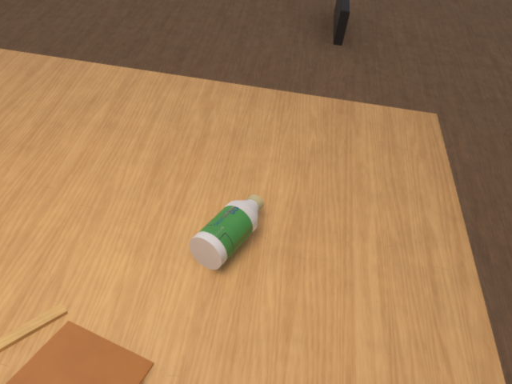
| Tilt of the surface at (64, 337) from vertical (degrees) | 80° |
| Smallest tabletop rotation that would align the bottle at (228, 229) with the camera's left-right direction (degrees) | 58° |
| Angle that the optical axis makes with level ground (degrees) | 42° |
